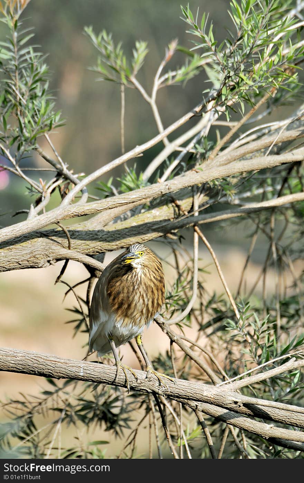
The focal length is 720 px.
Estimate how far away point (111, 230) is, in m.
1.397
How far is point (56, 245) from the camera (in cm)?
132.5
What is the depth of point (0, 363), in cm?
111.9
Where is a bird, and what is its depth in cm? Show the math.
Location: (126, 304)
Edges: (114, 379), (140, 244)
Apparent size = sqrt((140 - 114)**2 + (379 - 244)**2) = 137 px
Physical size ~ 26.0 cm
Depth = focal length * physical size / apparent size = 720 * 26.0 / 137 = 136.6 cm
